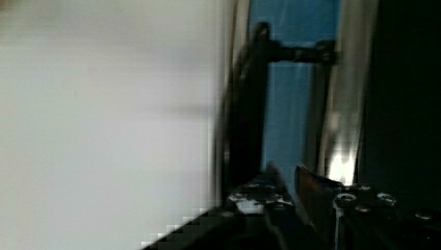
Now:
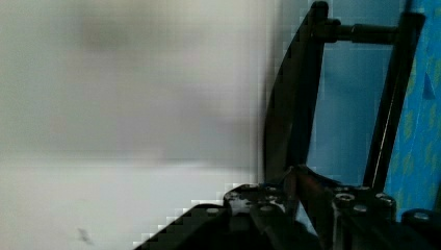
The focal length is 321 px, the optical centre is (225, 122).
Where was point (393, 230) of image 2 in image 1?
on the gripper
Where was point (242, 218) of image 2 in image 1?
on the gripper
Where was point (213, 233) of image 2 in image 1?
on the gripper
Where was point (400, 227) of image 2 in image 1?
on the gripper
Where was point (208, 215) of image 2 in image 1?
on the gripper
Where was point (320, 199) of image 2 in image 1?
on the gripper
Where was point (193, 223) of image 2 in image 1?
on the gripper
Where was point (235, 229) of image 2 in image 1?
on the gripper
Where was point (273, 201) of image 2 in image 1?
on the gripper
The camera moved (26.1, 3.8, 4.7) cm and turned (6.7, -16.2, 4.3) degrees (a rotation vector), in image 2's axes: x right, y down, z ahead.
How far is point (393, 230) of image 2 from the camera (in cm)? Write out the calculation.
Match in image 1: it moves with the camera, so can't triangulate
Estimated depth: about 8.9 cm
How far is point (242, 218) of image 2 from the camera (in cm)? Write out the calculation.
Match in image 1: it moves with the camera, so can't triangulate
Estimated depth: about 11.3 cm
